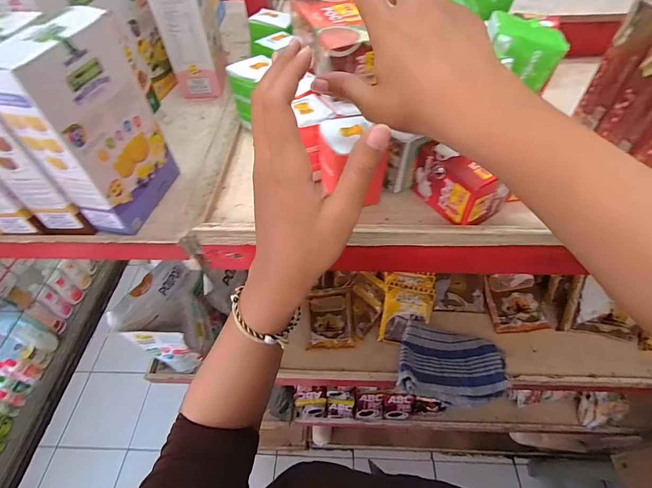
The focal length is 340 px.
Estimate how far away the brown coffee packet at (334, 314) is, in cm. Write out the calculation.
Edges: (332, 288), (331, 348)
True size: about 12.2 cm
Apparent size = sqrt((332 - 331)^2 + (348 - 288)^2) = 60 px
Distance from the camera = focal length * true size / apparent size = 340 * 12.2 / 60 = 69.1 cm
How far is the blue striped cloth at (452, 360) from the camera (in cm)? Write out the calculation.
Edges: (399, 352), (508, 382)
True size: about 20.2 cm
Apparent size = sqrt((508 - 399)^2 + (382 - 352)^2) = 113 px
Distance from the camera = focal length * true size / apparent size = 340 * 20.2 / 113 = 60.8 cm
